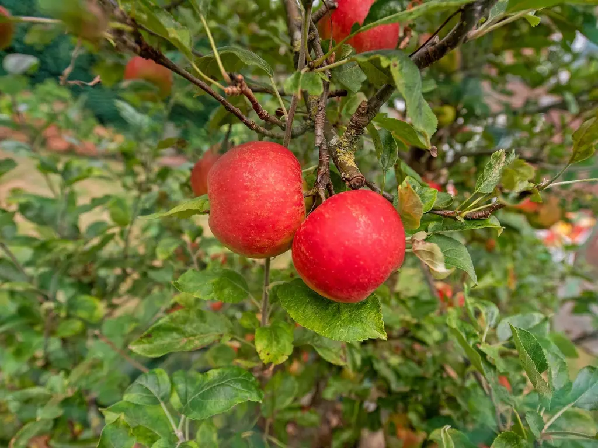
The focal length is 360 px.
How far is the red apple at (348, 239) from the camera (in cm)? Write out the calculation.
Endpoints: (291, 246), (405, 246)
Real span ≈ 9.0 cm
Apparent span = 405 - 291 = 114 px
Distance from the camera = focal length · real span / apparent span = 360 · 9.0 / 114 = 28.4 cm
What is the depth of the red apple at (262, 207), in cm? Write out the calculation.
Endpoints: (257, 140), (257, 259)
Real span ≈ 10.5 cm
Apparent span = 259 - 140 = 119 px
Distance from the camera = focal length · real span / apparent span = 360 · 10.5 / 119 = 31.8 cm
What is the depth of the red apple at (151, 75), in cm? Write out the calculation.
Endpoints: (126, 64), (172, 84)
Real span ≈ 9.2 cm
Apparent span = √((172 - 126)² + (84 - 64)²) = 50 px
Distance from the camera = focal length · real span / apparent span = 360 · 9.2 / 50 = 66.2 cm
